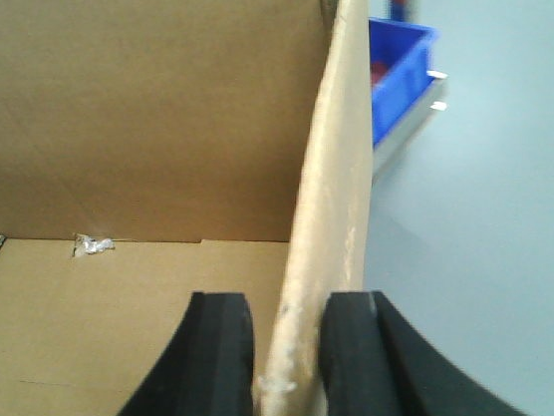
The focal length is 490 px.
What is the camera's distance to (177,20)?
0.218 m

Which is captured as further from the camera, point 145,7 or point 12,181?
point 12,181

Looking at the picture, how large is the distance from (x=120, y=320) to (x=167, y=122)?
0.504 ft

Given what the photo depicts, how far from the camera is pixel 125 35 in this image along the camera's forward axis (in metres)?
0.230

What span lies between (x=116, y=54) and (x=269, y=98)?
78 mm

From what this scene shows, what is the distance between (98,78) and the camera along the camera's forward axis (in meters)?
0.257

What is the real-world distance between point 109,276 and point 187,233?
6.6cm

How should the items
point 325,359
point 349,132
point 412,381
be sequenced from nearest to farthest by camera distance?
1. point 412,381
2. point 325,359
3. point 349,132

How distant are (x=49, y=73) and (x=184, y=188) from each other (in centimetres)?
10.4

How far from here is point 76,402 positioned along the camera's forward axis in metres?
0.323

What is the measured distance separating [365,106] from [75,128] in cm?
17.1

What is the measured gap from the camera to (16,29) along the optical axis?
0.238 m

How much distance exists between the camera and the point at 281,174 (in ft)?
0.971

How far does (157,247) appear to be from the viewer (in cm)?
37.8

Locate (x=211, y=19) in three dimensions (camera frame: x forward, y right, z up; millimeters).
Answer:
(215, -29, 83)

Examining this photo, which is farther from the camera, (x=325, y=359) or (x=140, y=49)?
(x=140, y=49)

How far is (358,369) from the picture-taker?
0.289 feet

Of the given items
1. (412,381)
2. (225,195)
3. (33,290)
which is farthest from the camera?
(33,290)

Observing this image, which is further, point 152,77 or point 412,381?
point 152,77

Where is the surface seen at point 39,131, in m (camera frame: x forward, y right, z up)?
(0.296, -0.141, 0.046)

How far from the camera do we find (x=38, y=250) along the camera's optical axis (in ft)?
1.313

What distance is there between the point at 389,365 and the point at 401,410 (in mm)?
11

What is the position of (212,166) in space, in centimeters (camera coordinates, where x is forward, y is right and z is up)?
(30.2, -4.0, 2.6)
